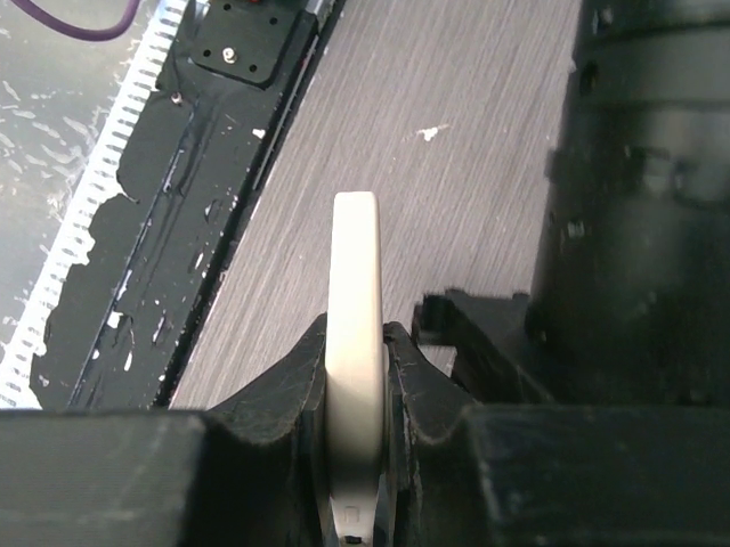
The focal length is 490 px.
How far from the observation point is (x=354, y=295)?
0.111 m

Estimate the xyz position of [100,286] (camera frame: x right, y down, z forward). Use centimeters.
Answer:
(-20.1, 1.0, 37.6)

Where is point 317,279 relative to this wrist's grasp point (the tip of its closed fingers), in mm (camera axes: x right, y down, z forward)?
(-32, -13, 209)

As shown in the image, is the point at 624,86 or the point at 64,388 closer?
the point at 624,86

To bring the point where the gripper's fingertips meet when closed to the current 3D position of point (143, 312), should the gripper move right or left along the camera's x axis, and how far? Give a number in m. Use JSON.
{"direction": "left", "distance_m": 0.165}

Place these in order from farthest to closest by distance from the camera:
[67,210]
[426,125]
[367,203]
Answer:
1. [67,210]
2. [426,125]
3. [367,203]

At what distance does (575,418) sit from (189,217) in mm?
375

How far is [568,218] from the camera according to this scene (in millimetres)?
89

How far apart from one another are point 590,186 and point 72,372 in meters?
0.397

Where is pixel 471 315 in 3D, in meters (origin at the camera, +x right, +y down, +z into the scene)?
(0.025, 0.010, 0.117)

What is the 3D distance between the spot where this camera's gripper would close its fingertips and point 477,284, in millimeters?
209

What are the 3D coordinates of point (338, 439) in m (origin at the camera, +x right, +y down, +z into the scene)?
(-0.005, 0.033, 0.097)

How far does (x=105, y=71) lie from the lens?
39.7 centimetres

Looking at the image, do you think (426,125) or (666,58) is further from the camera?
(426,125)

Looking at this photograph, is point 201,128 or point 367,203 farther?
point 201,128

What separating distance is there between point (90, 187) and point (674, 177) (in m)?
0.411

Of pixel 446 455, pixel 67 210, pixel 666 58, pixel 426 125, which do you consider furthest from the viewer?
pixel 67 210

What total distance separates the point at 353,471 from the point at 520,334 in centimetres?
4.5

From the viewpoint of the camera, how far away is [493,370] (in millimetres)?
99

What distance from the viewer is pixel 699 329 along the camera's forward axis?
0.074 meters

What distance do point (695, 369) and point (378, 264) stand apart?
0.066 meters

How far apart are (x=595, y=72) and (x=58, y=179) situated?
1.375ft

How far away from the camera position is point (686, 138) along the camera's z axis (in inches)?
2.82

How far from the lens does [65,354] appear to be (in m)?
0.373

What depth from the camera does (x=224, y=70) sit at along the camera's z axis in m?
0.378

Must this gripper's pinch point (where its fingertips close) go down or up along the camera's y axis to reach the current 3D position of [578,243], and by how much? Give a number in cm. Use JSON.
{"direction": "up", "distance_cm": 2.3}

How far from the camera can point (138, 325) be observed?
37.0 centimetres
